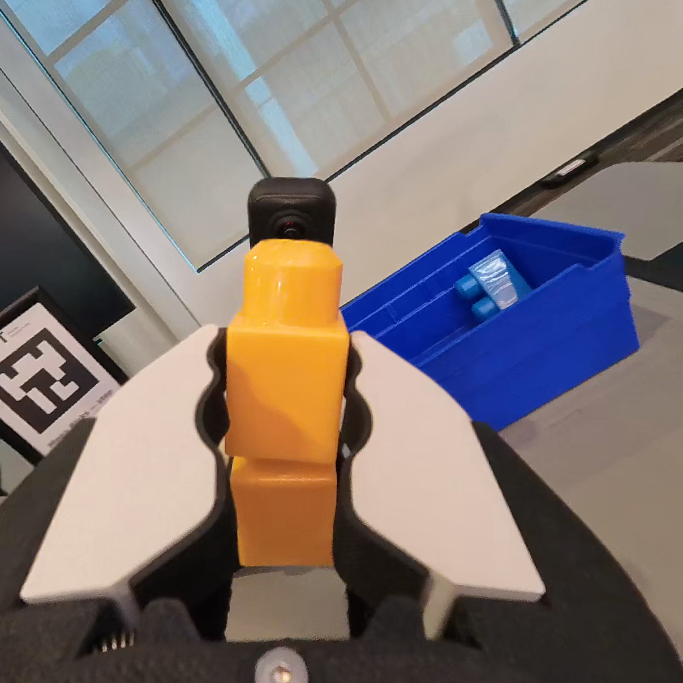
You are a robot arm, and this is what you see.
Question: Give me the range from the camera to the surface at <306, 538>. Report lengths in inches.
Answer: Depth: 5.2 in.

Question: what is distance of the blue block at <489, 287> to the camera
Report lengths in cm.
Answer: Around 51.2 cm.

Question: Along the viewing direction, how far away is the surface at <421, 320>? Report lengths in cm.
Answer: It's roughly 55.9 cm from the lens.

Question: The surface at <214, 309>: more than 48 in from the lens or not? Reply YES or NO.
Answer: YES

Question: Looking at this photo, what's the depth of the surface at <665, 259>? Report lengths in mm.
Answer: Roughly 474 mm.

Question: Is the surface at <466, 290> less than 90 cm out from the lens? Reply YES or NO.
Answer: YES

